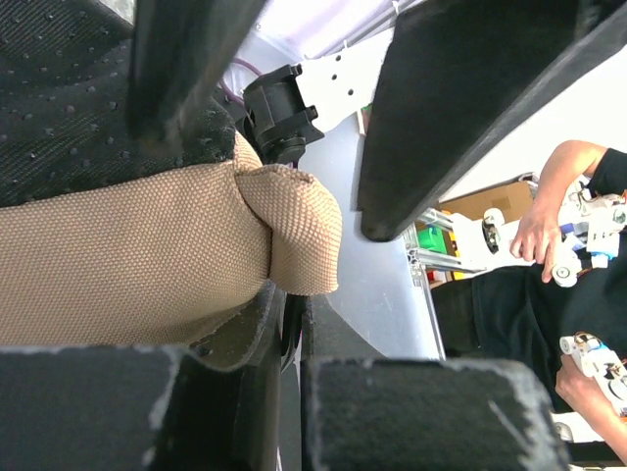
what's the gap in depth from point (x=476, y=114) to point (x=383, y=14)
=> approx. 56.3 cm
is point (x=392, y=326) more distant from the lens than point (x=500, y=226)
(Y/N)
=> N
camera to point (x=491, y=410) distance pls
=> approx. 3.1 cm
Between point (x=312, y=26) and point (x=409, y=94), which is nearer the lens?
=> point (x=409, y=94)
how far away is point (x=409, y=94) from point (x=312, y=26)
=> approx. 67.1 cm
